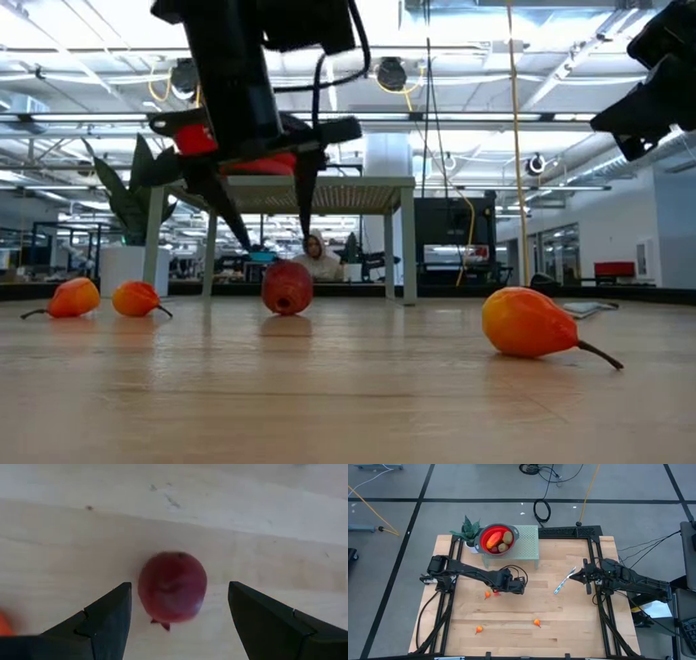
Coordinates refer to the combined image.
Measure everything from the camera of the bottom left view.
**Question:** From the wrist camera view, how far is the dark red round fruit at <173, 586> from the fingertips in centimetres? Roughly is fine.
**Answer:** 2 centimetres.

